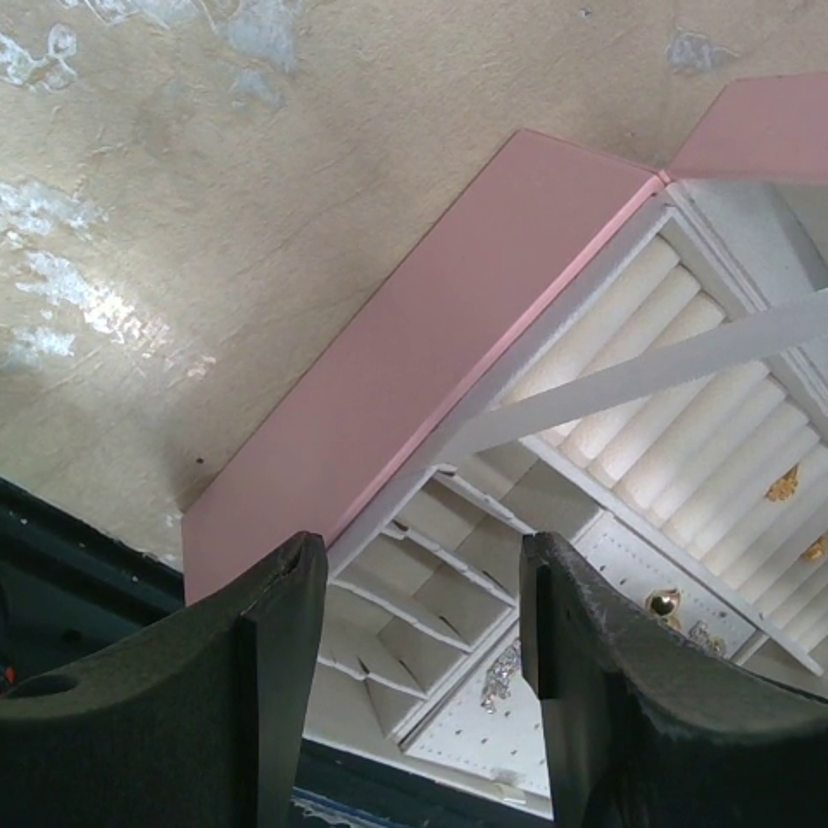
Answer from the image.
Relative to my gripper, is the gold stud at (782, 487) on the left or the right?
Right
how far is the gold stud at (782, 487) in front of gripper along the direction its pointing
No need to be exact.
Roughly 7 cm
